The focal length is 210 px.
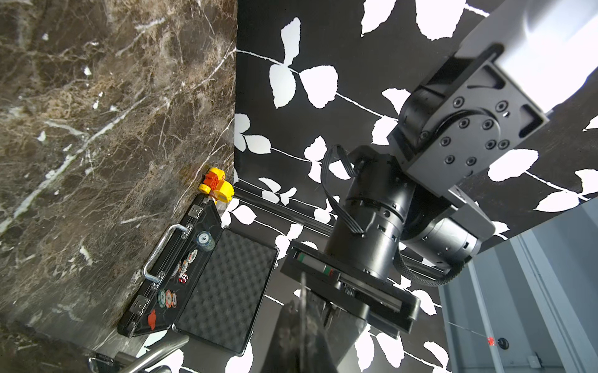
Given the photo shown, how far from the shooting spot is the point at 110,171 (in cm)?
26.4

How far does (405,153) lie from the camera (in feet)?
0.547

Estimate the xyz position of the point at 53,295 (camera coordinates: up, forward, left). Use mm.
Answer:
(-115, 248, 288)

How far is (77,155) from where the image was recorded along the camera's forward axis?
0.722ft

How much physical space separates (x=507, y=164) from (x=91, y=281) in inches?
34.10

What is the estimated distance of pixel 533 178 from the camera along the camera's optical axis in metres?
0.527

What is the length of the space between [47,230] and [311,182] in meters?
0.617

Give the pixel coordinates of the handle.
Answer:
(302, 291)

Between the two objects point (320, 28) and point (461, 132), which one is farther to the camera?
point (320, 28)

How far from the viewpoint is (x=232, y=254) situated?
675mm

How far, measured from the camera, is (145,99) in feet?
0.911

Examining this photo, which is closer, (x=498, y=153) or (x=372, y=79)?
(x=498, y=153)

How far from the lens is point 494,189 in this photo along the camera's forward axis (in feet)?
1.883

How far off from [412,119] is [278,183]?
645mm

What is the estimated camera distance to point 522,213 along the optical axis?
1.977ft

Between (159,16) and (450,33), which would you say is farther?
(450,33)

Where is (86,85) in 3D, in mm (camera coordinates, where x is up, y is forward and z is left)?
(97, 205, 206)

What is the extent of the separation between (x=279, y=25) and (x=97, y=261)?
517 mm
